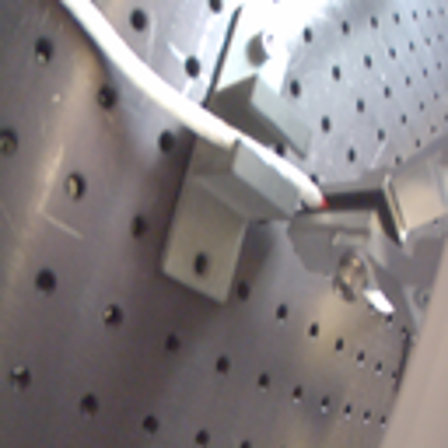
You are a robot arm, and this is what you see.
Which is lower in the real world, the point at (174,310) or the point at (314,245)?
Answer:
The point at (174,310)
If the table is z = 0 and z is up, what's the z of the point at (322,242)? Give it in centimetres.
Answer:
3.9 centimeters
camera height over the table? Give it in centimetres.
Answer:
11.7 centimeters
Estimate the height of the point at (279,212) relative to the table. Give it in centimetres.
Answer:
2.7 centimeters
